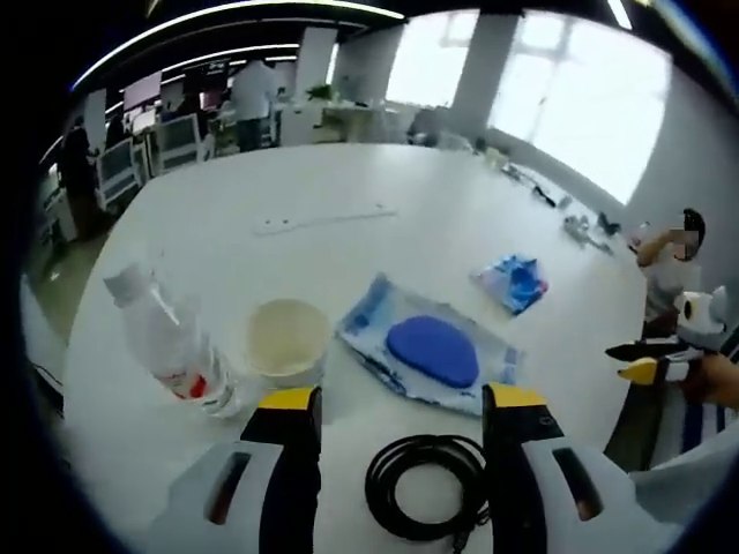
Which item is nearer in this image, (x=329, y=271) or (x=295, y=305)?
(x=295, y=305)

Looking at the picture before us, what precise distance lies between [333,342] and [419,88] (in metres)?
3.898

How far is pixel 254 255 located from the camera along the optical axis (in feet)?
1.093

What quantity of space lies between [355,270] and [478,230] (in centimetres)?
31.2

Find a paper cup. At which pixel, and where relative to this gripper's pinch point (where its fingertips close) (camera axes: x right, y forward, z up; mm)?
(286, 336), offset (-90, 73, 6)

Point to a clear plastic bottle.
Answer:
[173,342]

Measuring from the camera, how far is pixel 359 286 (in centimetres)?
32.9

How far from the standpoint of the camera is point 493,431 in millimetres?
74

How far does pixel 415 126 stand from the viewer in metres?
2.259

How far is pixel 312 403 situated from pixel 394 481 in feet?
0.477

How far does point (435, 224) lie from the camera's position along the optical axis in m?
0.494

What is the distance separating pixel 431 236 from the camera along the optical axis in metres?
0.456

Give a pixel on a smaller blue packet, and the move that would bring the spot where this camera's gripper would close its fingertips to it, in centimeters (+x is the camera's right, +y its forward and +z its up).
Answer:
[515, 279], offset (21.3, 26.2, 6.0)

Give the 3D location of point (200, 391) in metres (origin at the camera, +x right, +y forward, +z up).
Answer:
(-0.139, 0.123, -0.077)

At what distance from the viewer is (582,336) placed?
338mm

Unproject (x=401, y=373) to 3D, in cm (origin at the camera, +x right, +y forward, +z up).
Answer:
(0.8, 24.2, -9.1)

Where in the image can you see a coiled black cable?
(425, 485)

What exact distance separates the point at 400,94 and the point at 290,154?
142.07 inches

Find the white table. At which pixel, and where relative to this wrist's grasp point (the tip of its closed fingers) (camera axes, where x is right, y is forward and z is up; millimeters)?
[346, 173], offset (-125, 493, 357)

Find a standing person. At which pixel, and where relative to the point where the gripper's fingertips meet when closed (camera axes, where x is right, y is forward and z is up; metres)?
(252, 98), offset (-1.339, 1.400, 1.823)

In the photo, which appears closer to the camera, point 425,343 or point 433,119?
point 425,343

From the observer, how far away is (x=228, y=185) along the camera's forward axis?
0.490 m

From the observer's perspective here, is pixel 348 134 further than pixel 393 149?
Yes
